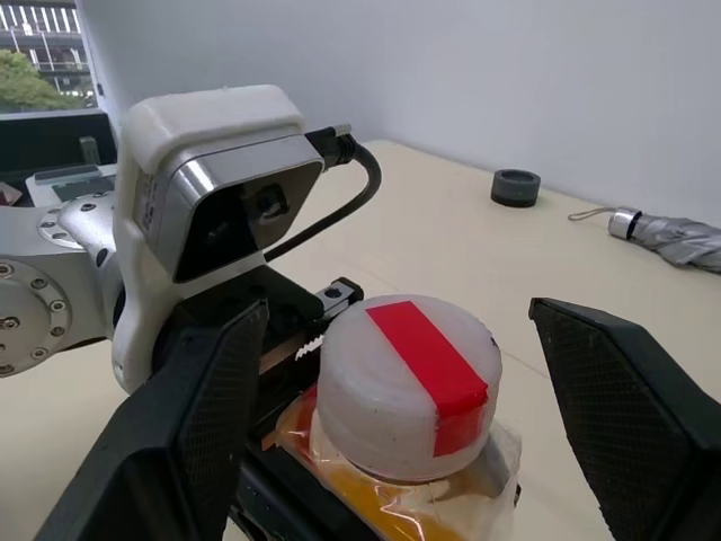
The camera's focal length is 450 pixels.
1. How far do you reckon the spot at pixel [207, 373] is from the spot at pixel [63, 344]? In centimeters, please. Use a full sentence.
Between the spot at pixel [207, 373] and the spot at pixel [63, 344], the distance is 15.9 centimetres.
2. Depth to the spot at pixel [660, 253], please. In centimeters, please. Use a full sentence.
Along the camera's viewing axis, the spot at pixel [660, 253] is 49.3 centimetres out.
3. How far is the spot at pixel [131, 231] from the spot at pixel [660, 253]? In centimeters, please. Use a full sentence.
The spot at pixel [660, 253] lies at a distance from the spot at pixel [131, 231] of about 54.9 centimetres.
